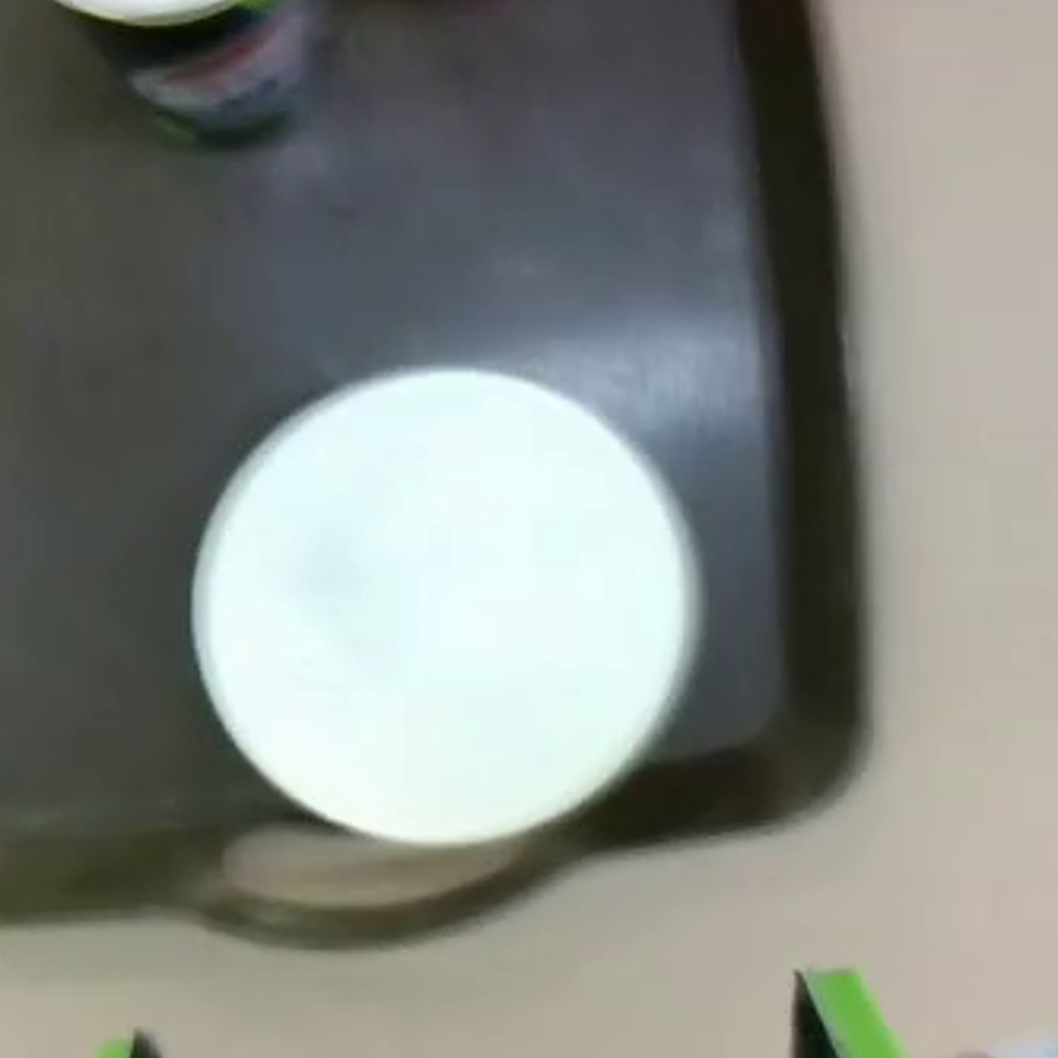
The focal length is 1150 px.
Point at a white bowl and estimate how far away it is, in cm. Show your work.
Pixel: (446, 605)
Edge pixels: (198, 661), (697, 606)
Span in pixels = √((697 − 198)² + (661 − 606)²) = 502 px
Real span ≈ 11.7 cm
Depth = focal length × real span ÷ span in pixels = 1150 × 11.7 ÷ 502 = 26.8 cm
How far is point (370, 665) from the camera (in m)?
0.259
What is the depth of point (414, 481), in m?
0.253
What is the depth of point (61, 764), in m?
0.324
